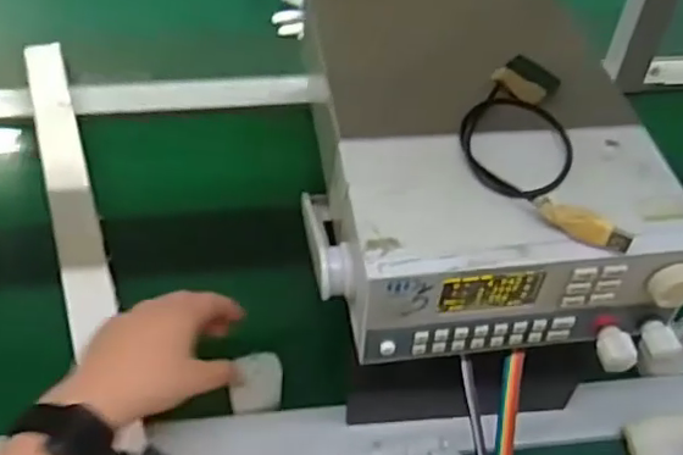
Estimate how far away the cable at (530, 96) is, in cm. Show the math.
Endpoints: (519, 54), (612, 252)
Actual span ≈ 14.2 cm
Span in the image = √((612 − 519)² + (252 − 54)²) = 219 px
Focal length ≈ 720 px
Distance from the camera = focal length × actual span ÷ span in the image = 720 × 14.2 ÷ 219 = 46.7 cm
